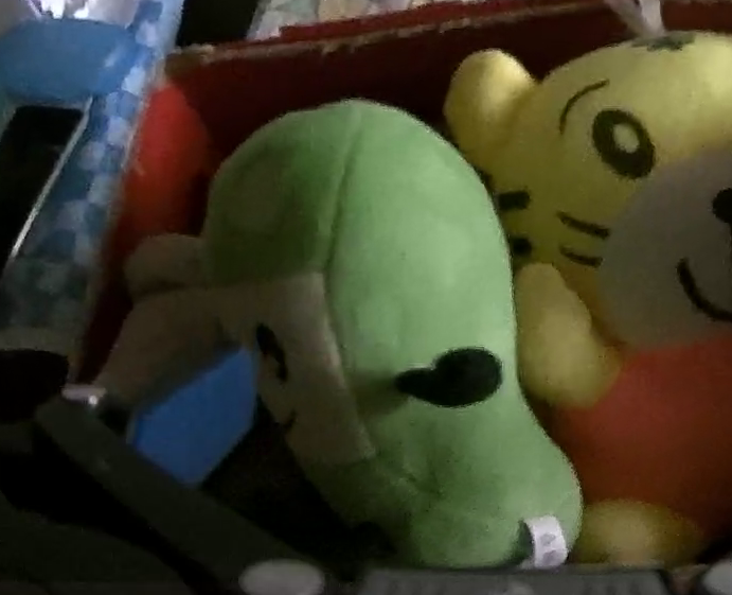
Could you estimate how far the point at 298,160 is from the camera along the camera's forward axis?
0.579ft

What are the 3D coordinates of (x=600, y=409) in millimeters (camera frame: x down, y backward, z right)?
(34, -222, 67)

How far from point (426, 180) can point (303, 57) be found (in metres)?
0.122

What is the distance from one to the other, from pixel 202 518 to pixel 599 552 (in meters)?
0.163

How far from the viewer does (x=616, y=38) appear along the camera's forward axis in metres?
0.251

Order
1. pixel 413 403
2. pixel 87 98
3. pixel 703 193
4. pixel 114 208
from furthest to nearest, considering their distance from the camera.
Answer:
pixel 87 98 → pixel 114 208 → pixel 703 193 → pixel 413 403

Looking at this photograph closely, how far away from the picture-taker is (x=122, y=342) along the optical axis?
236 millimetres

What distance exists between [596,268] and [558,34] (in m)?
0.095

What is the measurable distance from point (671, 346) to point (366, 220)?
0.101 metres

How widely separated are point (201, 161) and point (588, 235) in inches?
6.72

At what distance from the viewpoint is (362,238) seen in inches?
6.65

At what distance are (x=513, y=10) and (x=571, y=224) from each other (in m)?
0.091

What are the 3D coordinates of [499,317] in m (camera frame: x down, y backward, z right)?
(0.005, -0.189, 0.032)

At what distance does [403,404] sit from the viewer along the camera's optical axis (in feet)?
0.573

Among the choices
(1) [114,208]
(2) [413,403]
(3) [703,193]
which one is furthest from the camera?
(1) [114,208]

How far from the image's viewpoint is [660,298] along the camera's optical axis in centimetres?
20.7

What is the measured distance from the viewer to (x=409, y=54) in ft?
0.891

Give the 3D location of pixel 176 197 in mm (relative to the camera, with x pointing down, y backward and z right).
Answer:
(-36, -296, -73)

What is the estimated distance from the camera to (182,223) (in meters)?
0.299

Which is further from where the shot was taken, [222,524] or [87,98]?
[87,98]

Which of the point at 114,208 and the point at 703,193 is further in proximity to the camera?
the point at 114,208

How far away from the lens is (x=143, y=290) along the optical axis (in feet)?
0.823

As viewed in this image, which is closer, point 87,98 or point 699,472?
point 699,472
